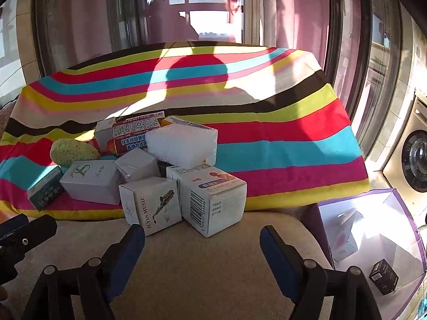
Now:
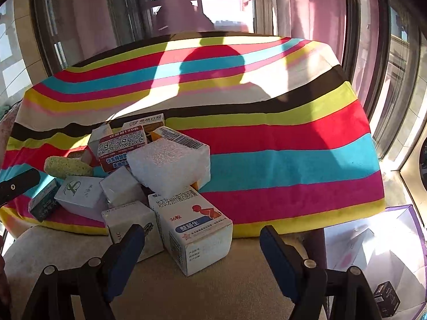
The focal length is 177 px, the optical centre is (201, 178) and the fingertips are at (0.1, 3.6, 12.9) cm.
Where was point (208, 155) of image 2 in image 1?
[216, 138]
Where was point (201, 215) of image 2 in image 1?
[219, 178]
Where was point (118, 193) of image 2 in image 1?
[136, 168]
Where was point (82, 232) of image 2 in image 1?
[88, 218]
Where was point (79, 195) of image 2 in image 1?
[89, 176]
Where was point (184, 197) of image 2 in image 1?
[200, 168]
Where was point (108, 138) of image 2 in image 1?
[122, 123]
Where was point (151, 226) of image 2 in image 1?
[172, 193]
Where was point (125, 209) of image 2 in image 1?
[142, 181]
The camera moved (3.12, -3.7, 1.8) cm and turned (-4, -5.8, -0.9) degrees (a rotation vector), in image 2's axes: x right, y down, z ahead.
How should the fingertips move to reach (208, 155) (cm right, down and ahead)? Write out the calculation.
In image 1: (216, 138)
Lens distortion: small
Corrected for the turn = (216, 138) rotated by (4, 5.8, 0.9) degrees = (235, 124)
Parallax in y = 124 - 155 = -31 px
Pixels from centre = 124 - 178 = -54 px
Depth = (focal length × move down - pixels from centre × move ahead) / parallax = (177 × (-3.7) - (-54) × 1.8) / (-31) = (-654.9 - (-97.2)) / (-31) = -557.7 / (-31) = 18.0 cm
Right of the camera = (x - centre x) × depth / focal length = (208 - 201) × 18.0 / 177 = 0.7 cm
Down from the camera = (y - centre y) × depth / focal length = (155 - 178) × 18.0 / 177 = -2.3 cm
Offset = (right, down, depth) - fingertips = (0.7, -2.3, 18.0) - (0.1, 3.6, 12.9) = (0.6, -5.9, 5.1) cm
Is that point where the fingertips would close? no
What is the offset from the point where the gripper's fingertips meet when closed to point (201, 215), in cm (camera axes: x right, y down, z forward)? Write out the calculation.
In image 1: (219, 178)
Lens distortion: small
Corrected for the turn = (219, 178) rotated by (4, 5.8, 0.9) degrees = (238, 166)
Parallax in y = 166 - 215 = -49 px
Pixels from centre = 166 - 178 = -12 px
Depth = (focal length × move down - pixels from centre × move ahead) / parallax = (177 × (-3.7) - (-12) × 1.8) / (-49) = (-654.9 - (-21.6)) / (-49) = -633.3 / (-49) = 12.9 cm
Right of the camera = (x - centre x) × depth / focal length = (201 - 201) × 12.9 / 177 = 0.0 cm
Down from the camera = (y - centre y) × depth / focal length = (215 - 178) × 12.9 / 177 = 2.7 cm
Offset = (right, down, depth) - fingertips = (0.0, 2.7, 12.9) - (0.1, 3.6, 12.9) = (-0.1, -0.9, 0.0) cm
Is that point where the fingertips would close? yes
